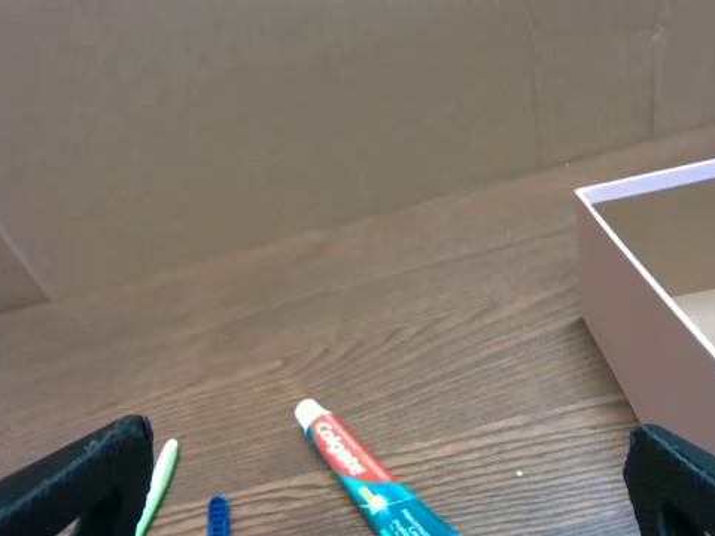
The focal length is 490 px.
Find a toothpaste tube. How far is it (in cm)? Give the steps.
Location: (396, 514)
Opposite edges: (352, 497), (381, 465)
Span in pixels = sqrt((381 - 352)^2 + (497 - 465)^2) = 43 px
Actual span ≈ 2.3 cm
Depth = focal length * actual span / span in pixels = 490 * 2.3 / 43 = 26.2 cm
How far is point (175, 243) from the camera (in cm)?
60.5
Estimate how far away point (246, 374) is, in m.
0.400
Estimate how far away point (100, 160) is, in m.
0.542
